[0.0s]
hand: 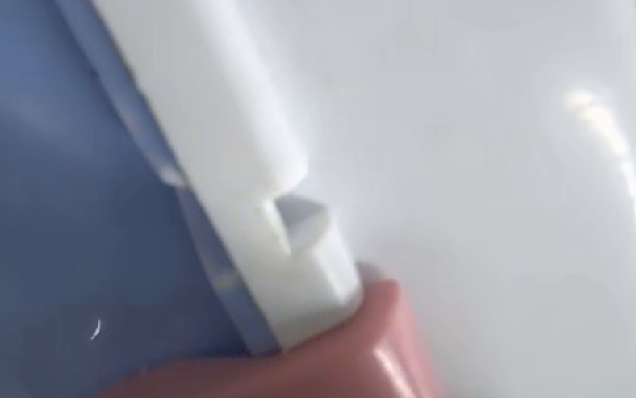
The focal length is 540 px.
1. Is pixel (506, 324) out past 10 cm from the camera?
Nope
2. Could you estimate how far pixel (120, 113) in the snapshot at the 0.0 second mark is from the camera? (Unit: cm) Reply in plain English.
The z-distance from the camera to pixel (120, 113) in the snapshot at the 0.0 second mark is 6.6 cm.
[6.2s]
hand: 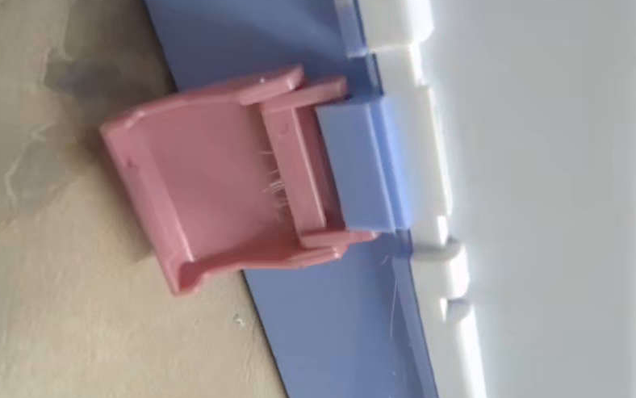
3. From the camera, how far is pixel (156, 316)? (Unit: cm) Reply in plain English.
Looking through the camera, pixel (156, 316) is about 15.7 cm away.
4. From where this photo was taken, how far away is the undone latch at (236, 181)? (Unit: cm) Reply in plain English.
The distance from the camera to the undone latch at (236, 181) is 13.2 cm.
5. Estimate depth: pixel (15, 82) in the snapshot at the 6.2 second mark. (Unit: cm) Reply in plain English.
From the lens, pixel (15, 82) in the snapshot at the 6.2 second mark is about 12.1 cm away.
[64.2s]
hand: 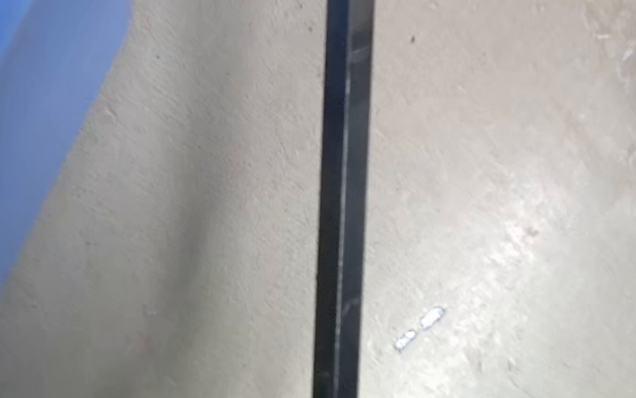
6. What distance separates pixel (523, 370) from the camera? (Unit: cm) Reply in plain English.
The depth of pixel (523, 370) is 15.4 cm.
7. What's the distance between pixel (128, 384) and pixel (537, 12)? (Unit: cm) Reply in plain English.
Going straight from pixel (128, 384) to pixel (537, 12) covers 14.7 cm.
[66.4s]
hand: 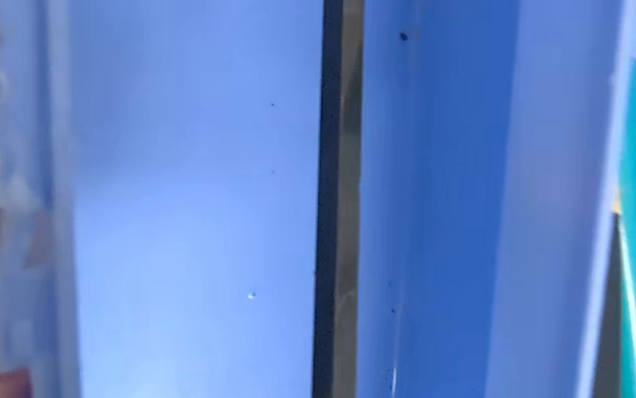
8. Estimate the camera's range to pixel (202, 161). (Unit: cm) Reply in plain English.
The distance between the lens and pixel (202, 161) is 15.5 cm.
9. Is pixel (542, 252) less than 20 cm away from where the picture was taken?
Yep
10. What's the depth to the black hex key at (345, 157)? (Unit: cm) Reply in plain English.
The black hex key at (345, 157) appears at a camera distance of 8.5 cm.
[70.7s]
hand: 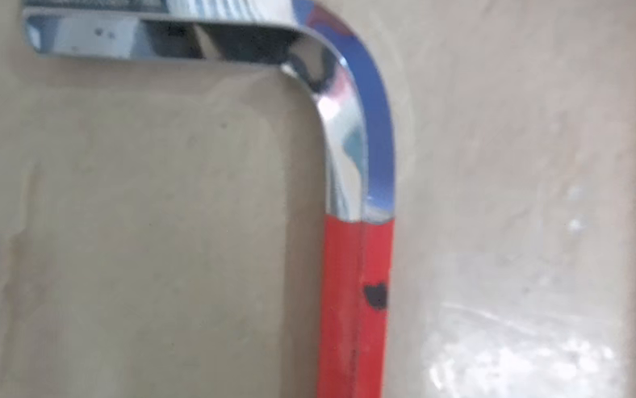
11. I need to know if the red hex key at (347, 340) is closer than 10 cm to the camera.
Yep
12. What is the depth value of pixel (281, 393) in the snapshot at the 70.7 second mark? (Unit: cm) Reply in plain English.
The camera depth at pixel (281, 393) in the snapshot at the 70.7 second mark is 8.7 cm.
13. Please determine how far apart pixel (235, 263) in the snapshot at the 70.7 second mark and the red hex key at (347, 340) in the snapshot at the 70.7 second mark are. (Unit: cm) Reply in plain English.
The estimated distance from the red hex key at (347, 340) in the snapshot at the 70.7 second mark to pixel (235, 263) in the snapshot at the 70.7 second mark is 2.0 cm.
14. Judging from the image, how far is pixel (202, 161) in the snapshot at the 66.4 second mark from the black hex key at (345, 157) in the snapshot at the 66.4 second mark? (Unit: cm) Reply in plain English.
Going straight from pixel (202, 161) in the snapshot at the 66.4 second mark to the black hex key at (345, 157) in the snapshot at the 66.4 second mark covers 7.9 cm.
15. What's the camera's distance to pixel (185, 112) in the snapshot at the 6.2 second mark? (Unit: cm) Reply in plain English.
Pixel (185, 112) in the snapshot at the 6.2 second mark sits 12.6 cm from the camera.
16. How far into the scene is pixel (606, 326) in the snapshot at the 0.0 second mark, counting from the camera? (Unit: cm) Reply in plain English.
Seen from the camera, pixel (606, 326) in the snapshot at the 0.0 second mark lies at a depth of 7.9 cm.
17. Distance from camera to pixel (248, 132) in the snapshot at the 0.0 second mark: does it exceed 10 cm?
Nope
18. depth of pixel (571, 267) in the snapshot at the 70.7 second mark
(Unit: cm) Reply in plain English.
Pixel (571, 267) in the snapshot at the 70.7 second mark lies at roughly 8.5 cm from the camera.
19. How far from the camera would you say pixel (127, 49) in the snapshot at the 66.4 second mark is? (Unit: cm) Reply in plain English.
The camera sees pixel (127, 49) in the snapshot at the 66.4 second mark at a depth of 13.9 cm.
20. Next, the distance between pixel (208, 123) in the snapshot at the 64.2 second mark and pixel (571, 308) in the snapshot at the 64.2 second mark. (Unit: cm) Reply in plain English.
From pixel (208, 123) in the snapshot at the 64.2 second mark to pixel (571, 308) in the snapshot at the 64.2 second mark it is 11.4 cm.
